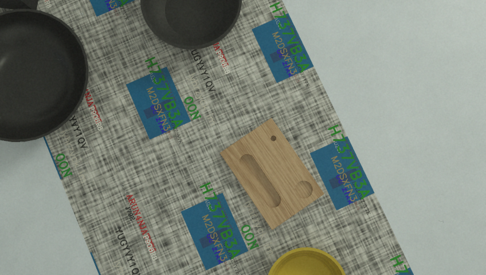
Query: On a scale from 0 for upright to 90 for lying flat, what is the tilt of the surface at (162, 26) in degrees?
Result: 46 deg
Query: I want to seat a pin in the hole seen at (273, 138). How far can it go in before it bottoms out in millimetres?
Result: 6 mm
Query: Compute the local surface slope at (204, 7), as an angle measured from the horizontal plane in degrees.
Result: 0 deg
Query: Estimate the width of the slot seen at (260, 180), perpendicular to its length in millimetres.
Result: 19 mm
